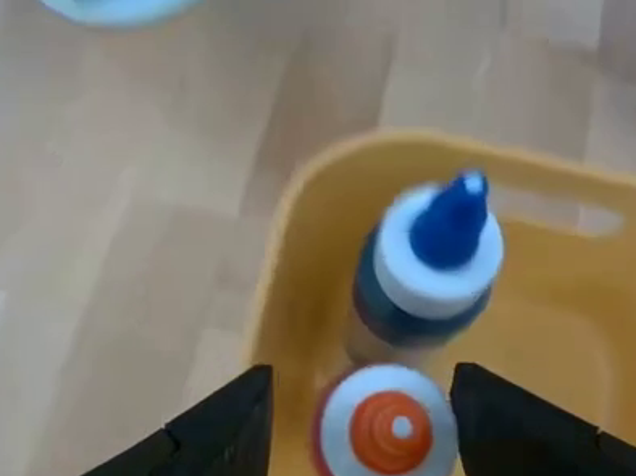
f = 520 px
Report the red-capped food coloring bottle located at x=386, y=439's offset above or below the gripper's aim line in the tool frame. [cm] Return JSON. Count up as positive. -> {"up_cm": -0.5}
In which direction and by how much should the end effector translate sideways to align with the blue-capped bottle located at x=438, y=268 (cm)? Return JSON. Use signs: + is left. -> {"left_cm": -1.5}
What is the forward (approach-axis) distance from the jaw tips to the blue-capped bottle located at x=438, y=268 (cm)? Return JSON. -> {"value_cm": 1.1}
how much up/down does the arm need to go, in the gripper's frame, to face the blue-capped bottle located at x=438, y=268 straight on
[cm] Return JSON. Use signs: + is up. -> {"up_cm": 2.3}
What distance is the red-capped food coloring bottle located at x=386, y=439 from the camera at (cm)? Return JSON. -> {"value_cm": 10.0}
